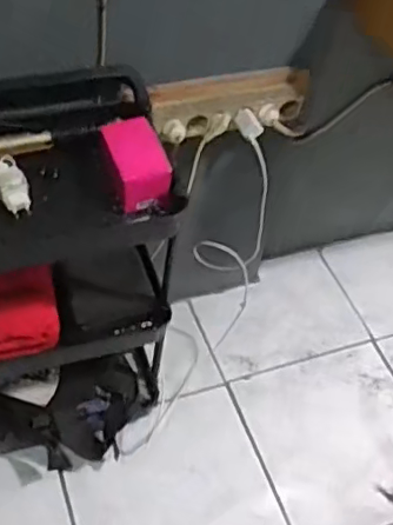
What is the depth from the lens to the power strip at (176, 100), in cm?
114.6
